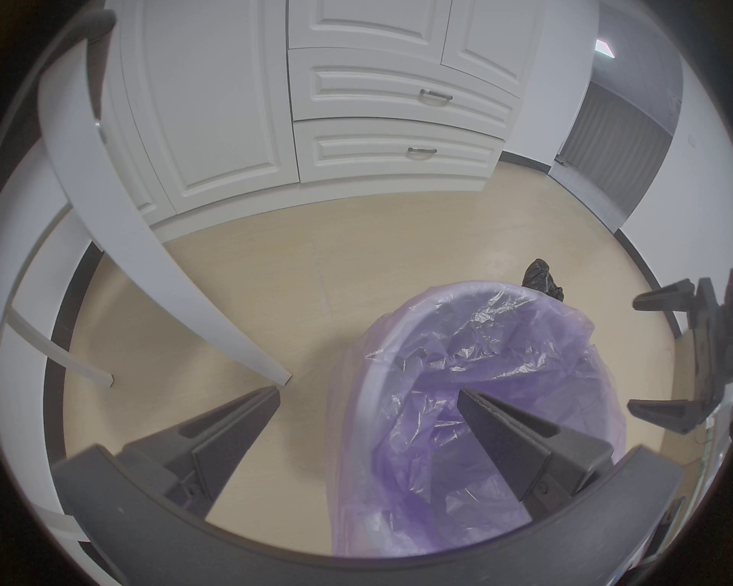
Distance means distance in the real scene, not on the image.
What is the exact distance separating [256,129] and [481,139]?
0.741m

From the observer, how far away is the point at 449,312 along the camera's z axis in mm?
139

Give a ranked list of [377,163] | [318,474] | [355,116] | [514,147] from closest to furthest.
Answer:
[318,474]
[355,116]
[377,163]
[514,147]

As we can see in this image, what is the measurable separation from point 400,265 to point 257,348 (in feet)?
1.224

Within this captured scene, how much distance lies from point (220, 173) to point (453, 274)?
2.244 ft

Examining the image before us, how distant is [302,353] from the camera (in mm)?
343

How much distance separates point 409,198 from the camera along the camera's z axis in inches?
26.43

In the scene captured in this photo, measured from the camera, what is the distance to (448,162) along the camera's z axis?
1.998 feet

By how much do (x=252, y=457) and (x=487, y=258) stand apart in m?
0.715

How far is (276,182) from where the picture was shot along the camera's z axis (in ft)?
1.661

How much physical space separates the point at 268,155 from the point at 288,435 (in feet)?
2.097

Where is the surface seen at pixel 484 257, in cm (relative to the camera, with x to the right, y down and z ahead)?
(34.9, -10.8, 52.3)

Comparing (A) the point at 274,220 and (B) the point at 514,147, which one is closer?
(A) the point at 274,220

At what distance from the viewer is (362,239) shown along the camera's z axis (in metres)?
0.525

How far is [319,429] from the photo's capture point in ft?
0.894

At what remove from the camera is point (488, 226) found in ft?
2.039

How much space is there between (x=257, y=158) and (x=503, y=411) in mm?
651

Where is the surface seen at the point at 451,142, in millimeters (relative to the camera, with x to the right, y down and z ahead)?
(297, -522, 543)

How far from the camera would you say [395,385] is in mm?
108

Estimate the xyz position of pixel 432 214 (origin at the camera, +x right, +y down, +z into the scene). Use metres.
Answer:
(0.227, -0.269, 0.622)

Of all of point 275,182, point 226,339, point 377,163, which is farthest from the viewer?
point 377,163

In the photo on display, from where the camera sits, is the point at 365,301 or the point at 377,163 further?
the point at 377,163

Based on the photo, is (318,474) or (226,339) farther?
(318,474)
